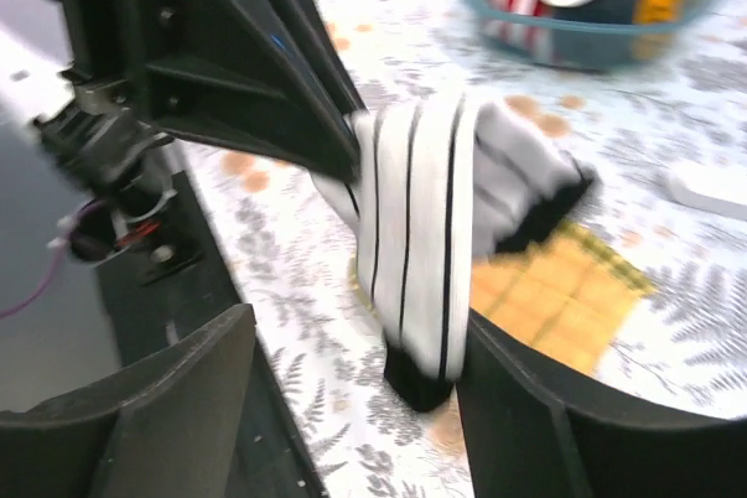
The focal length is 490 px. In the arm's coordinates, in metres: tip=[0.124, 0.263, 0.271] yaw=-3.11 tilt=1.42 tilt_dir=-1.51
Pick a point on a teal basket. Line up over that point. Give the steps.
Teal basket: at (579, 45)
Where the gripper would land: (418, 452)
Offset right in the picture ≈ 0.183 m
Offset up in the picture ≈ 0.357 m
Picture right, in the arm's axes = (cos(yaw), sin(yaw)) = (cos(-3.11), sin(-3.11)) = (-1.000, -0.032)
Picture up, in the arm's axes = (-sin(yaw), cos(yaw)) = (0.032, -1.000)
Move = offset right × picture right + offset up × picture up = 0.183 × (-1.000, -0.032) + 0.357 × (0.032, -1.000) = (-0.172, -0.363) m
New position = tip + move = (0.124, 0.263) + (-0.172, -0.363) = (-0.048, -0.100) m
Distance to move = √((-0.172)² + (-0.363)²) = 0.402 m
Lined up before the move (within 0.02 m)? 0.402 ≥ 0.02, so no
